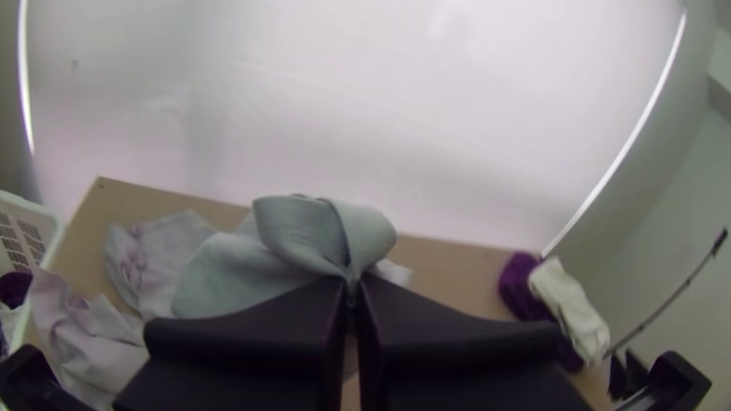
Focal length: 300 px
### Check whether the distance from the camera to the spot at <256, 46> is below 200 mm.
no

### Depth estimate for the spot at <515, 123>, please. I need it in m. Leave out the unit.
0.667

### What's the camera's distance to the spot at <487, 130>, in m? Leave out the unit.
0.666

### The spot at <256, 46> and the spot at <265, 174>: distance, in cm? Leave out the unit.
28.2

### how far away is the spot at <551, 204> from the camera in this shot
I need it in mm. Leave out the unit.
917

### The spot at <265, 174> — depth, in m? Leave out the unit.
0.629

